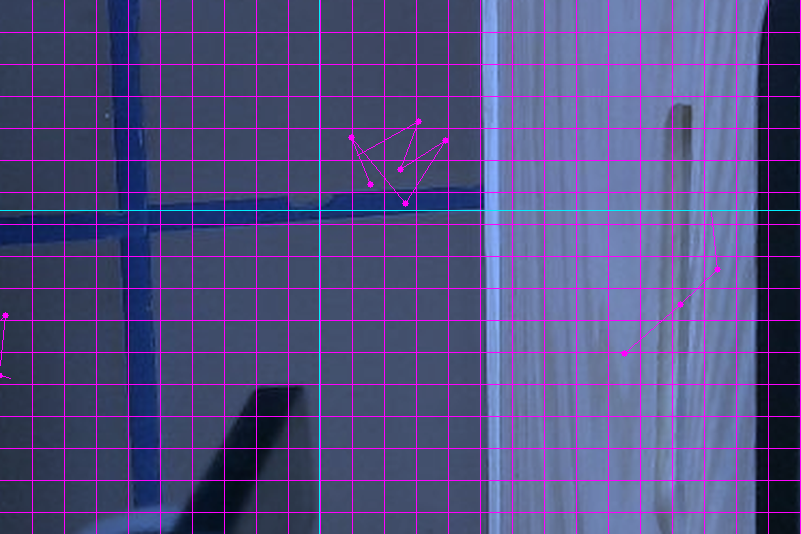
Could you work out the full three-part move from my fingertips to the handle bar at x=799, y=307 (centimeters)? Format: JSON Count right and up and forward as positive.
{"right_cm": 2.8, "up_cm": 1.9, "forward_cm": -0.3}
